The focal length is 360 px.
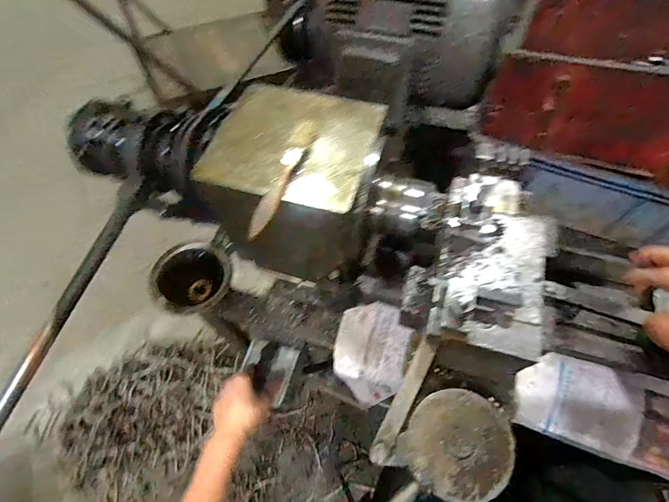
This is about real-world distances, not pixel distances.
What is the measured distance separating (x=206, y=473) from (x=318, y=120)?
16.58 inches

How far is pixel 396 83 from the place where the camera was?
0.564 meters

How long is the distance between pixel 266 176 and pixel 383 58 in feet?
1.001

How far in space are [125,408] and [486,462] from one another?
113.7cm

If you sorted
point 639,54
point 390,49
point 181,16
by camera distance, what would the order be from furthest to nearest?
point 181,16 > point 639,54 > point 390,49

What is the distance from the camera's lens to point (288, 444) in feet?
3.735

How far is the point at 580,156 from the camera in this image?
21.77 inches

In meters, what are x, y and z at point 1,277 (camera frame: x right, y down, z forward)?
(-1.160, 0.091, 1.250)

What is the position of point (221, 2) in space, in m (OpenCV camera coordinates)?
(-0.620, -1.362, 1.964)

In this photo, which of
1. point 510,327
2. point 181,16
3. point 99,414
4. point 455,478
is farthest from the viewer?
point 181,16

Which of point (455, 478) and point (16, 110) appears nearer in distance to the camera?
point (455, 478)

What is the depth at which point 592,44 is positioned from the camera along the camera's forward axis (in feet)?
2.018

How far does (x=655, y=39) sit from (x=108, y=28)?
5.486ft

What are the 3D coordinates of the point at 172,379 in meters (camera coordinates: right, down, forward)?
(-0.509, 0.405, 1.126)

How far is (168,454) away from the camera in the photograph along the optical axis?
3.709ft

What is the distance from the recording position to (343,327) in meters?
0.576

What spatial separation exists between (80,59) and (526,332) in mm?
1718

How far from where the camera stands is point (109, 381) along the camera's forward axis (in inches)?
44.09

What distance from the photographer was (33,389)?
1.172 metres

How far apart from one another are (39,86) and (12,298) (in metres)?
0.773

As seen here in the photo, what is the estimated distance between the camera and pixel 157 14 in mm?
1907

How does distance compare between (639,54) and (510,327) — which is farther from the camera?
(639,54)

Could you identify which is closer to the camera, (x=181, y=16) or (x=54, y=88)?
(x=54, y=88)
